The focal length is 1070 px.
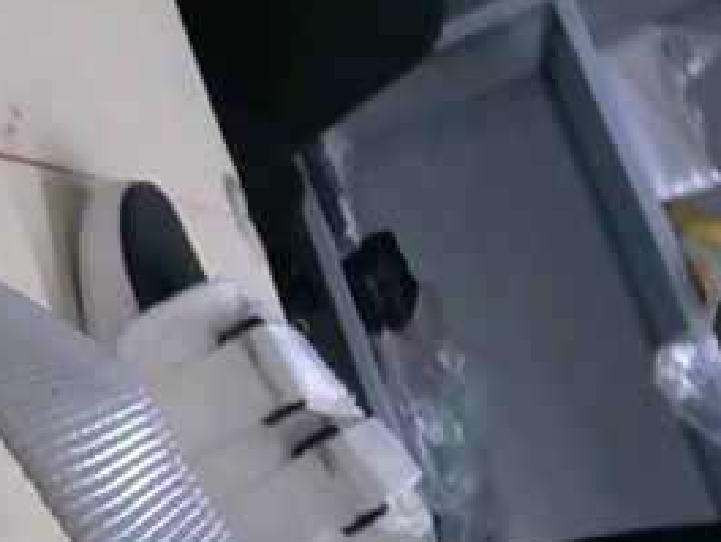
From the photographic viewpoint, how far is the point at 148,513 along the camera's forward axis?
0.254 feet

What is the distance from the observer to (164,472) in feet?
0.26

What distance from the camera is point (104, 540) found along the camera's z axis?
7.5 cm

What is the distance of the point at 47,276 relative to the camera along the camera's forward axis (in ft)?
1.07

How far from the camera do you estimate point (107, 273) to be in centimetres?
33.2

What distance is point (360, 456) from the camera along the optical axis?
0.33 meters

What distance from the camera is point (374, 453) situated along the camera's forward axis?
33.7cm

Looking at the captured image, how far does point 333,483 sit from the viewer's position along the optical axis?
0.33m

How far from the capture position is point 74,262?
0.35 meters
